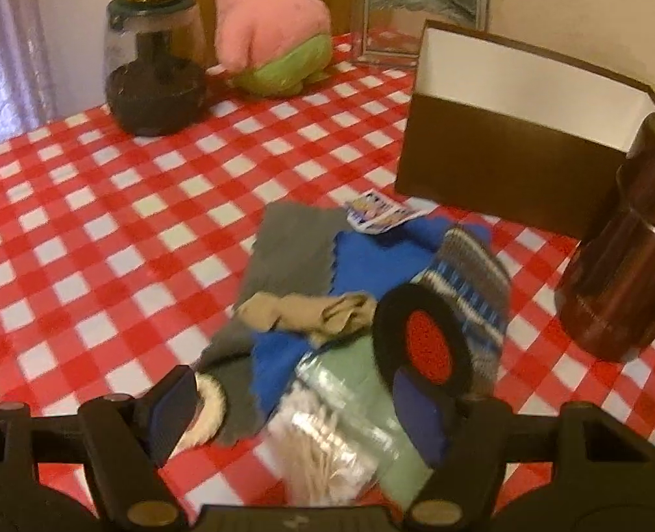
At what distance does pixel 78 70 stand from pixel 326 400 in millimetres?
961

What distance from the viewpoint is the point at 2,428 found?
74 mm

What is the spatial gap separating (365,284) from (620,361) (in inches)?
9.64

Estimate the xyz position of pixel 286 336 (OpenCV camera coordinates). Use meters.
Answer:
(-0.028, 0.049, 0.335)

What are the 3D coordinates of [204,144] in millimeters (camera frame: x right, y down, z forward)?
(-140, -140, 532)

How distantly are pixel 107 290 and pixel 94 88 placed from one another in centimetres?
71.0

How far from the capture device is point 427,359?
0.308m

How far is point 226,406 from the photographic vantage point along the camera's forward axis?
316 mm

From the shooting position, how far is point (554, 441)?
8.3 cm

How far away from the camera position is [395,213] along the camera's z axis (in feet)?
1.476

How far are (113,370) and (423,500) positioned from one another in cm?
31.8

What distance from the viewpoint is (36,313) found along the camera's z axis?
348 millimetres

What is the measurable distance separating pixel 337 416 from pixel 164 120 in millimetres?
398

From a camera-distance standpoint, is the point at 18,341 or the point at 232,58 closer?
the point at 18,341

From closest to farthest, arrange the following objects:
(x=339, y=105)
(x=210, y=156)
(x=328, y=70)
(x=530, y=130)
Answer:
1. (x=530, y=130)
2. (x=210, y=156)
3. (x=339, y=105)
4. (x=328, y=70)

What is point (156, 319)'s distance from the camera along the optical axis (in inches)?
14.34

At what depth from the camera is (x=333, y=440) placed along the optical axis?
28.3 centimetres

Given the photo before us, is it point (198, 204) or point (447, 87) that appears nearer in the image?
point (198, 204)

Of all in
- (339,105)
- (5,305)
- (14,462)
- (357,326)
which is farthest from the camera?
(339,105)

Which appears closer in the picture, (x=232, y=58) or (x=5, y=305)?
(x=5, y=305)

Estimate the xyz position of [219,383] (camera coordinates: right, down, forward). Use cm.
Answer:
(-7.4, 8.2, 32.4)

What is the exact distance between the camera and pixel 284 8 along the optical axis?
533mm

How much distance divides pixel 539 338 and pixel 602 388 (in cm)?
7.3
